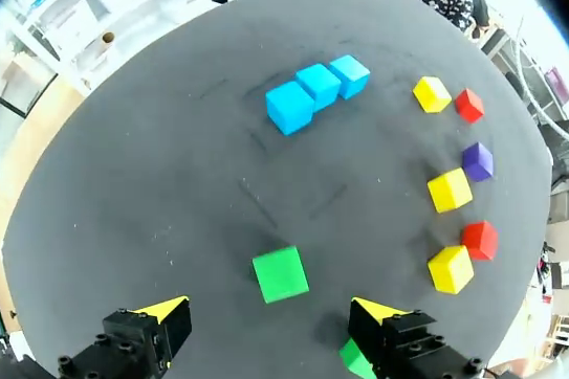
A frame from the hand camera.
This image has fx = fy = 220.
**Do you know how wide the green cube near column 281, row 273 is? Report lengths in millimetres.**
Roughly 29 millimetres

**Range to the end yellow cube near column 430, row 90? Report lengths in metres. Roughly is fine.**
Roughly 0.16 metres

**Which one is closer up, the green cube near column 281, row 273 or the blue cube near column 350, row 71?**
The green cube

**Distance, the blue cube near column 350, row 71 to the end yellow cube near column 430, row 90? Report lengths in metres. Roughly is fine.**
Roughly 0.10 metres

